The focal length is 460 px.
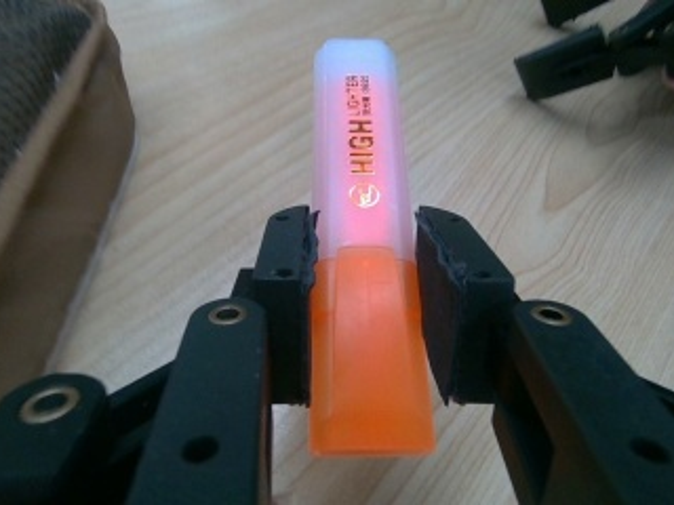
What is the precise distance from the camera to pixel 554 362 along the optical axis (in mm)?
63

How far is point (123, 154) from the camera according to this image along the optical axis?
0.583 feet

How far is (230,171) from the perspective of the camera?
7.34 inches

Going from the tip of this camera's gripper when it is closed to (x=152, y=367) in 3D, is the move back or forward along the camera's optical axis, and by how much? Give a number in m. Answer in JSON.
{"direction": "forward", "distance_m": 0.030}

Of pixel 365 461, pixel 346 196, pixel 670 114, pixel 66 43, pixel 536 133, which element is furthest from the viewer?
pixel 670 114

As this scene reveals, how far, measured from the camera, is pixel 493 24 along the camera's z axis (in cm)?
28.0

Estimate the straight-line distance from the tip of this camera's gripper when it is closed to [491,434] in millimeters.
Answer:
79

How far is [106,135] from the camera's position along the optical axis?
0.545ft

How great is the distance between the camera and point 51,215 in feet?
0.445

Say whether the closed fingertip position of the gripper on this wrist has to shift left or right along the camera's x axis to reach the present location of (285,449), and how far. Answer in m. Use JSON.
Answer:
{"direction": "left", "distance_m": 0.019}

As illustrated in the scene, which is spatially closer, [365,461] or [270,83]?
[365,461]

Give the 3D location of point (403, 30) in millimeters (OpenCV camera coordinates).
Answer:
(38, -129, 265)

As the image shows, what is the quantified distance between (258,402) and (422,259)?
5.2cm

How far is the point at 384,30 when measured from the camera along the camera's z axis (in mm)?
262

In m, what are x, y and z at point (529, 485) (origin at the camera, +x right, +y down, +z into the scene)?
(0.028, 0.033, 0.065)

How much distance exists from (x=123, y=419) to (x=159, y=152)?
0.476 feet

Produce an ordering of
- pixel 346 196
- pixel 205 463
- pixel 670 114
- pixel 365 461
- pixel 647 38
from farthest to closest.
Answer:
1. pixel 670 114
2. pixel 647 38
3. pixel 365 461
4. pixel 346 196
5. pixel 205 463

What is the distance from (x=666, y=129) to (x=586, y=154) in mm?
56

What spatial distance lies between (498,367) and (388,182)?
0.141ft

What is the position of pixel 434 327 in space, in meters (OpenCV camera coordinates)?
(0.019, 0.015, 0.090)

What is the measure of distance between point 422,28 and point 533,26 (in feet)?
0.246

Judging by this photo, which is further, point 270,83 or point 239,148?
point 270,83

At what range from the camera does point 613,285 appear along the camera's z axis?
0.174 meters

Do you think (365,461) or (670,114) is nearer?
(365,461)

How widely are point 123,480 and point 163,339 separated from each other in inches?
3.42

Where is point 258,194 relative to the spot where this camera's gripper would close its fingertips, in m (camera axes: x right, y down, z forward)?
(-0.036, -0.018, 0.073)

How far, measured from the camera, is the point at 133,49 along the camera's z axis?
0.228m
